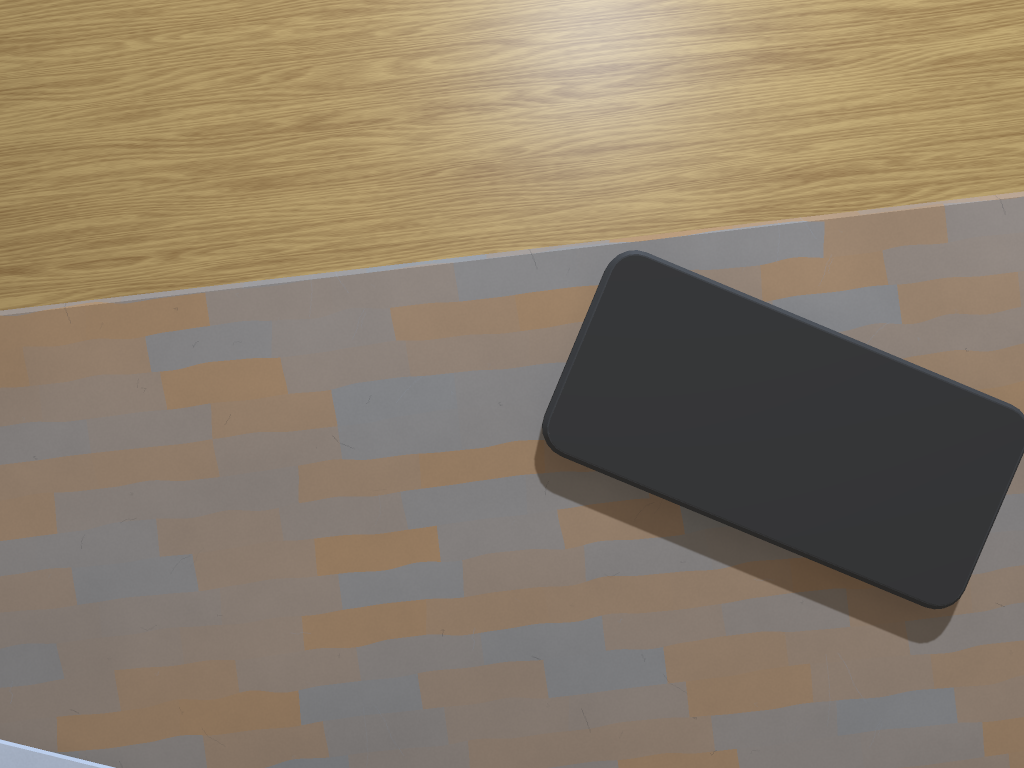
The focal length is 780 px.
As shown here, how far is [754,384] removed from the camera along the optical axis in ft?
0.86

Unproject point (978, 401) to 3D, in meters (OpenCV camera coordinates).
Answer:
(0.156, 0.006, 0.261)

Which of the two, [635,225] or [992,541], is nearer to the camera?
[992,541]

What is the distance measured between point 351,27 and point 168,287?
0.44 metres

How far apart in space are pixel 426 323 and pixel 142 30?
104.5 cm

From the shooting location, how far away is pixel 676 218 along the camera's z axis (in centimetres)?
107.7

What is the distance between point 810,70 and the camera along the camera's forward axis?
107.3 cm

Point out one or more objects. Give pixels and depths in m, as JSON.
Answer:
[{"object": "phone", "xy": [785, 429], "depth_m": 0.261}]

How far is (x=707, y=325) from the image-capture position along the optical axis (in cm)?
26.0

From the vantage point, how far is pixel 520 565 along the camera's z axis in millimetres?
270

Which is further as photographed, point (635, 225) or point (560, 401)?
point (635, 225)

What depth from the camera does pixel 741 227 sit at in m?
0.27

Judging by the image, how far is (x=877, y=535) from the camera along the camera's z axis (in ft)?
0.86

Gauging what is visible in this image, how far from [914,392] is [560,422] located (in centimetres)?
11.9

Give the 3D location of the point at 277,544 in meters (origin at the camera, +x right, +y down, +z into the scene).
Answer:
(-0.081, 0.056, 0.270)

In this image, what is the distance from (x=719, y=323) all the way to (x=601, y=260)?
45 millimetres

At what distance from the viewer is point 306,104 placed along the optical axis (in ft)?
3.52
